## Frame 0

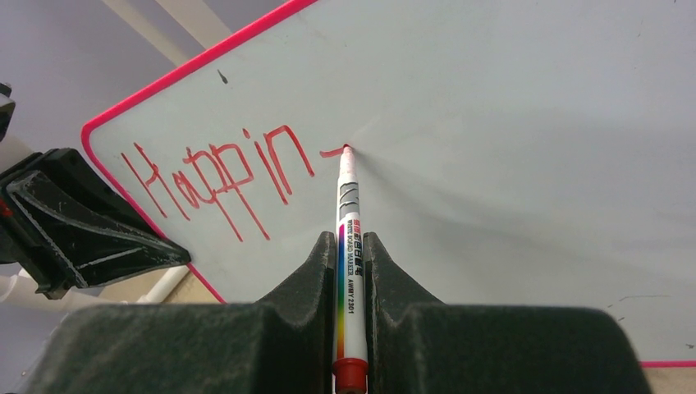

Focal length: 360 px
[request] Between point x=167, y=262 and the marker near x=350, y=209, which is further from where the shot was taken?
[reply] point x=167, y=262
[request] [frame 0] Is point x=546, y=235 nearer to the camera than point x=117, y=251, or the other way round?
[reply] point x=546, y=235
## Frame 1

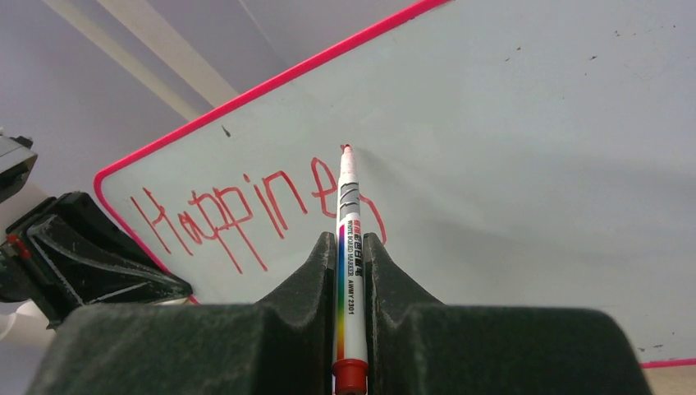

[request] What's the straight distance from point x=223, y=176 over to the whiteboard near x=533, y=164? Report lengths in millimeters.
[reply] 202
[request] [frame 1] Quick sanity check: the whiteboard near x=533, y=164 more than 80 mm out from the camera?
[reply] Yes
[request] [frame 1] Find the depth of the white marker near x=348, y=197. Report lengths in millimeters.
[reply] 156
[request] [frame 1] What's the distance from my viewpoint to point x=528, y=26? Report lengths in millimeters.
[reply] 166
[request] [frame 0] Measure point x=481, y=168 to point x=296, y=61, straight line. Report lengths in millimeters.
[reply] 111
